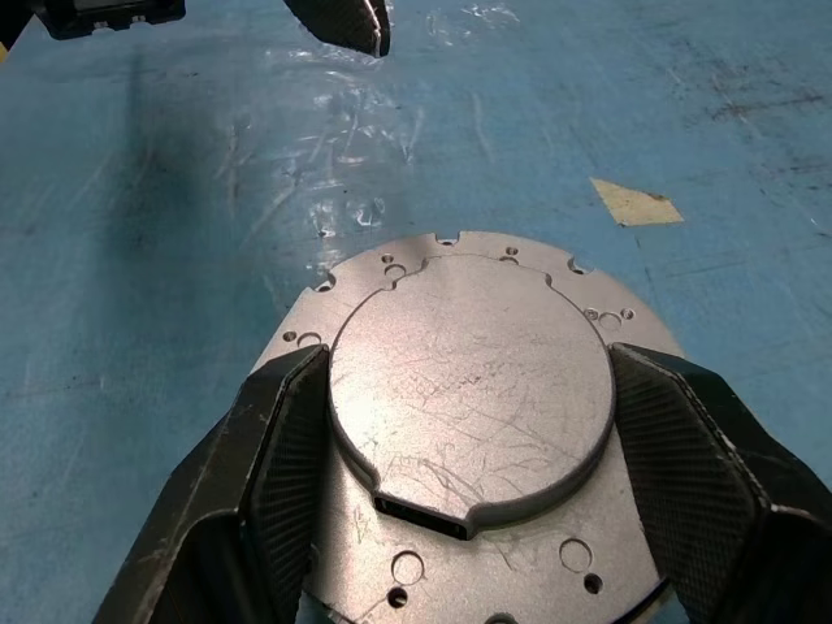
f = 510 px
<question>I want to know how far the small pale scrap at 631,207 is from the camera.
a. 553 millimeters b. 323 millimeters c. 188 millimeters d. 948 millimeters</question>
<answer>c.</answer>
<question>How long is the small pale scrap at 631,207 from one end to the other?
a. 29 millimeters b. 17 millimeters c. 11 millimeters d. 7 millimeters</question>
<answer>a.</answer>
